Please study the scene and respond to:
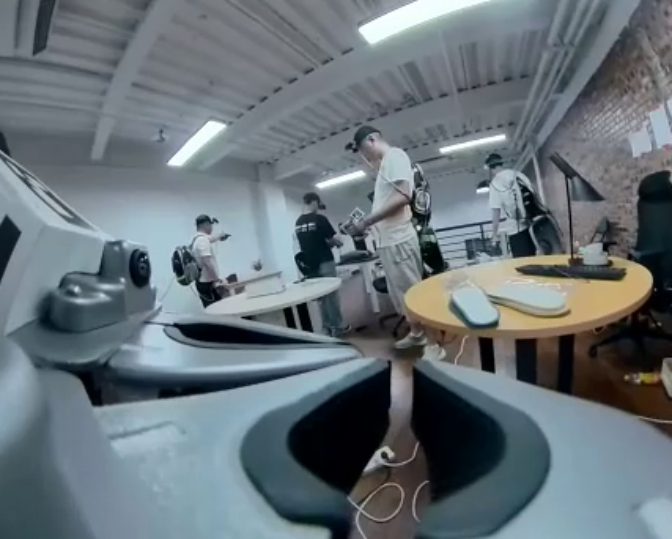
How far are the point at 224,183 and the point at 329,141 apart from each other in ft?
7.073

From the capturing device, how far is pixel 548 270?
26.80 inches

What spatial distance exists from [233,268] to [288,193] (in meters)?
2.034

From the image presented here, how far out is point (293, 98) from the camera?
244.8 cm

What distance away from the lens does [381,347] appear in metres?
2.262

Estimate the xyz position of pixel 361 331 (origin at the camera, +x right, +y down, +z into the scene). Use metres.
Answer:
(0.281, 0.743, 2.811)

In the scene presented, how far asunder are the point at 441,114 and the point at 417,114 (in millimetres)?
380

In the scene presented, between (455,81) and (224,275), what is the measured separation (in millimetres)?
4901

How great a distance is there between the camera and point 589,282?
19.68 inches

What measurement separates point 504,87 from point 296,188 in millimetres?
4596

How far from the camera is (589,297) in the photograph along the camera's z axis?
428mm

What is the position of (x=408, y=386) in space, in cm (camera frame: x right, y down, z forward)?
(46.5, 83.0, 152.8)

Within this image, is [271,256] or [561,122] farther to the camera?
[271,256]

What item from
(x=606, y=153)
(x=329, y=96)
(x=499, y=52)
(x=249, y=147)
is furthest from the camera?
(x=249, y=147)

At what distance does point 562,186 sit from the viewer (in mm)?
2652

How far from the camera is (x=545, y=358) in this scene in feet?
3.923

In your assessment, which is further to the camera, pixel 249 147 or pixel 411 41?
pixel 249 147

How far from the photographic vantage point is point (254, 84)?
95.97 inches

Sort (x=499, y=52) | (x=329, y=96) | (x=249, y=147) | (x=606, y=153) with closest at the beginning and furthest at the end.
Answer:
(x=606, y=153) → (x=499, y=52) → (x=329, y=96) → (x=249, y=147)

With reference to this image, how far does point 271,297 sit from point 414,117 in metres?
3.326

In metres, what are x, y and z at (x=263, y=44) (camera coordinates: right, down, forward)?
(-0.889, -2.192, 1.849)

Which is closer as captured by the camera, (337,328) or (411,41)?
(411,41)

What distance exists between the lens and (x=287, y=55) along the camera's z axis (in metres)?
2.040
